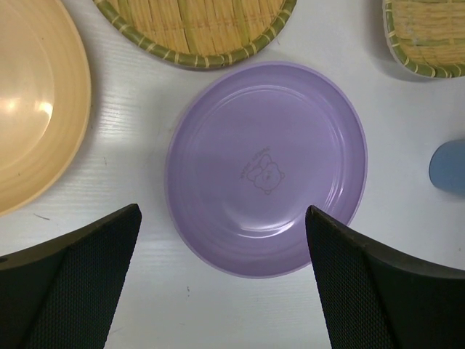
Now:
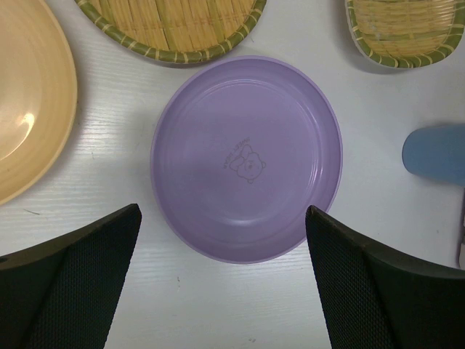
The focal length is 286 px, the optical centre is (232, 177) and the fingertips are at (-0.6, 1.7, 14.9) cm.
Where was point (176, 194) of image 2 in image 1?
[190, 203]
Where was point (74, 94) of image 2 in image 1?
[88, 98]
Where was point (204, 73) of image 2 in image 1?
[226, 79]
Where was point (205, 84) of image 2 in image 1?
[226, 90]
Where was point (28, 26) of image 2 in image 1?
[41, 24]
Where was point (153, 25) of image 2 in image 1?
[174, 25]
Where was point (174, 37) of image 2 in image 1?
[195, 39]
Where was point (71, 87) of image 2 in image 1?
[85, 90]
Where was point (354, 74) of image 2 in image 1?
[386, 82]
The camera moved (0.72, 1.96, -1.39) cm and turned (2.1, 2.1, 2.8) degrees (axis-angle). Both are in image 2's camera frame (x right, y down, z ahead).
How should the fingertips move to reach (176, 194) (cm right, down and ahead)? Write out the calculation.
In image 1: (190, 203)
Lens distortion: small
Corrected for the turn = (190, 203) rotated by (-2.1, -2.1, -2.8) degrees = (181, 216)
Shift in y = 216 - 194 = 22 px
Pixels from centre = 216 - 177 = 39 px
Depth = (focal length * move down - pixels from centre * move ahead) / shift = (286 * 1.96 - 39 * (-1.39)) / 22 = (560.56 - (-54.21)) / 22 = 614.77 / 22 = 27.9 cm
Right of the camera = (x - centre x) * depth / focal length = (176 - 232) * 27.9 / 286 = -5.5 cm
Down from the camera = (y - centre y) * depth / focal length = (194 - 177) * 27.9 / 286 = 1.7 cm
Offset = (right, down, depth) - fingertips = (-5.5, 1.7, 27.9) - (-0.6, 1.7, 14.9) = (-4.9, 0.0, 13.0) cm
Would closing now pinch that exact spot? no
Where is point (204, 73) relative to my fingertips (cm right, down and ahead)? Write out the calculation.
In image 1: (226, 79)
Lens distortion: small
Corrected for the turn = (226, 79) rotated by (-2.1, -2.1, -2.8) degrees = (211, 91)
Shift in y = 91 - 73 = 18 px
Pixels from centre = 91 - 177 = -86 px
Depth = (focal length * move down - pixels from centre * move ahead) / shift = (286 * 1.96 - (-86) * (-1.39)) / 18 = (560.56 - 119.54) / 18 = 441.02 / 18 = 24.5 cm
Right of the camera = (x - centre x) * depth / focal length = (204 - 232) * 24.5 / 286 = -2.4 cm
Down from the camera = (y - centre y) * depth / focal length = (73 - 177) * 24.5 / 286 = -8.9 cm
Offset = (right, down, depth) - fingertips = (-2.4, -8.9, 24.5) - (-0.6, 1.7, 14.9) = (-1.8, -10.6, 9.6) cm
Would closing now pinch that exact spot? no
